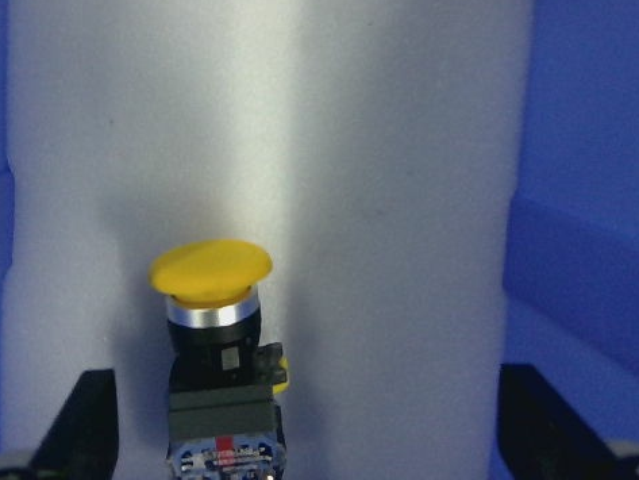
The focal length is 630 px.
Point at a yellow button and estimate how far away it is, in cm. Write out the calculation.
Position in the image: (206, 273)
Edges: (150, 280), (271, 268)
Span in the image = √((271 - 150)² + (280 - 268)²) = 122 px
True span ≈ 3.8 cm
Depth = focal length · true span / span in the image = 630 · 3.8 / 122 = 19.6 cm
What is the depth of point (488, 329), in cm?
22.2
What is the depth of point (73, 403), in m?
0.128
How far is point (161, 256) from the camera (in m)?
0.202
